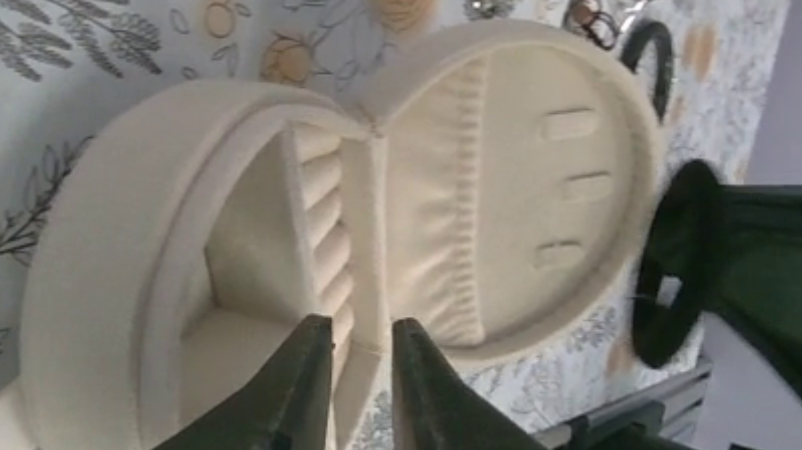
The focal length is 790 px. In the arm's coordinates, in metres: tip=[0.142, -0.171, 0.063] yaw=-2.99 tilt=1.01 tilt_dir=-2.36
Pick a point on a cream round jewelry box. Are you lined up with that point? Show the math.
Cream round jewelry box: pixel (471, 201)
Where the gripper would land, going straight down: (223, 288)
Offset right in the image ≈ 0.078 m
Offset up in the image ≈ 0.003 m
Image right, in the arm's axes = (cos(yaw), sin(yaw)) = (cos(-2.99), sin(-2.99)) = (-0.989, -0.151)
Image up, in the arm's axes = (-sin(yaw), cos(yaw)) = (0.151, -0.989)
Move = offset right × image right + offset up × image up = 0.078 × (-0.989, -0.151) + 0.003 × (0.151, -0.989) = (-0.077, -0.015) m
Goal = tip + move = (0.142, -0.171) + (-0.077, -0.015) = (0.065, -0.186) m
Length of the move = √((-0.077)² + (-0.015)²) = 0.078 m
Lined up (within 0.02 m)? 0.078 ≥ 0.02, so no
